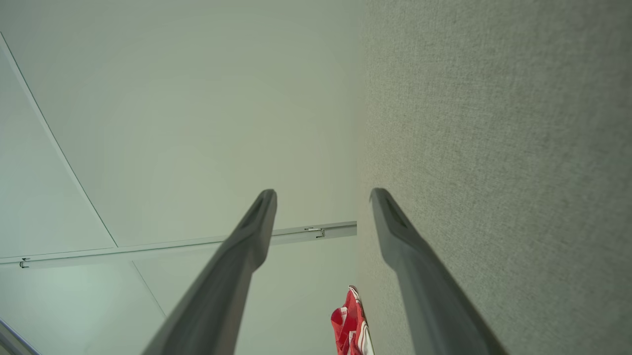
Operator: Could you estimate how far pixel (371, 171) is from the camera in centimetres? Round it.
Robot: I'd say 33 centimeters.
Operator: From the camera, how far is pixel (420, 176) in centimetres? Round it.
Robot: Around 20 centimeters.
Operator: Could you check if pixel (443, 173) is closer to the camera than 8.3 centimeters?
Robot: No
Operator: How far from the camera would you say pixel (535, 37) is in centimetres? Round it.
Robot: Approximately 10 centimeters.
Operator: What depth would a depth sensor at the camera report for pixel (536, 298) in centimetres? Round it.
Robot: 12 centimeters or so.
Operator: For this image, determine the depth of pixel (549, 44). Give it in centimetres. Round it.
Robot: About 10 centimeters from the camera.
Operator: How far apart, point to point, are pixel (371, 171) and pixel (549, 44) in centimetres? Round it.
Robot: roughly 24 centimeters
